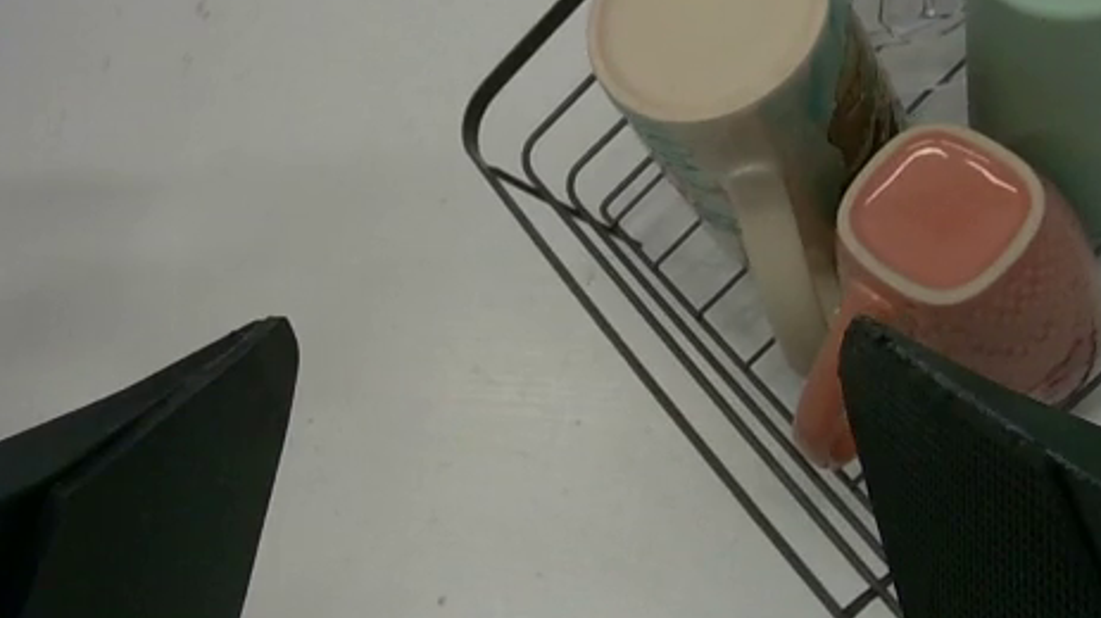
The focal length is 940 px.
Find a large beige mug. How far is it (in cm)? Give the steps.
Location: (719, 36)
Edges: (676, 185), (869, 54)
Size in the image = sqrt((869 - 676)^2 + (185 - 54)^2) = 233 px
Physical size ≈ 7.0 cm
Depth = focal length * physical size / size in the image = 940 * 7.0 / 233 = 28.2 cm
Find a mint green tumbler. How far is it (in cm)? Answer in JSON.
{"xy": [1099, 13], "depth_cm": 23.0}
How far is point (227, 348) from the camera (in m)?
0.126
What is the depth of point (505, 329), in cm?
45.5
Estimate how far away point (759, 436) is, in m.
0.383
